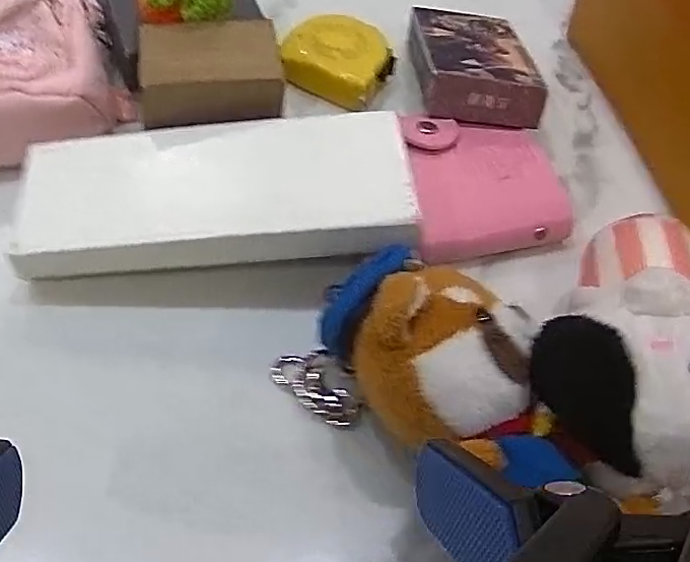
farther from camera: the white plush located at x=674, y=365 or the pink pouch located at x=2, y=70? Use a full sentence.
Measured from the camera, the farther of the white plush located at x=674, y=365 and the pink pouch located at x=2, y=70 is the pink pouch.

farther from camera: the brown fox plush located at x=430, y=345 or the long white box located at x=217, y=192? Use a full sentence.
Measured from the camera, the farther of the brown fox plush located at x=430, y=345 and the long white box located at x=217, y=192 is the long white box.

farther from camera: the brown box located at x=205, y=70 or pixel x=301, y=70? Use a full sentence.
Measured from the camera, the farther of the brown box located at x=205, y=70 and pixel x=301, y=70 is pixel x=301, y=70.

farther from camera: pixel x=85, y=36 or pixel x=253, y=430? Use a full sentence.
Measured from the camera, the farther of pixel x=85, y=36 and pixel x=253, y=430 is pixel x=85, y=36.

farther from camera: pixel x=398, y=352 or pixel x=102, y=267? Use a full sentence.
Measured from the camera, the farther of pixel x=398, y=352 and pixel x=102, y=267 is pixel x=102, y=267.

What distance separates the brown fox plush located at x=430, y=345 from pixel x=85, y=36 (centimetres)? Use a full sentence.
In the real scene, the brown fox plush located at x=430, y=345 and pixel x=85, y=36 are separated by 22.2 cm, point to point.

